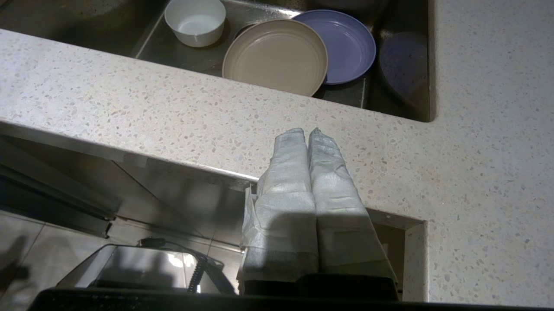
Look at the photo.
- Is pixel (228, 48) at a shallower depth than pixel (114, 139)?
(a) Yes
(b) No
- b
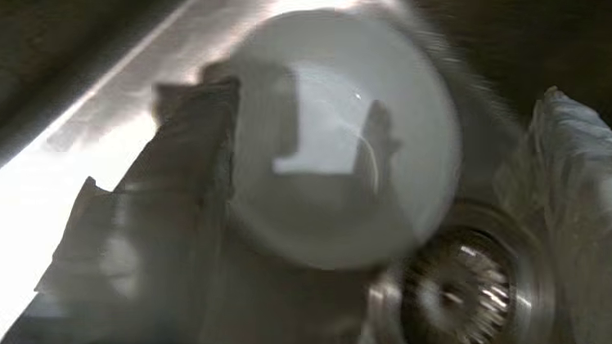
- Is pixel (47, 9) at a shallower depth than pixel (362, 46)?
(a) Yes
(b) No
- a
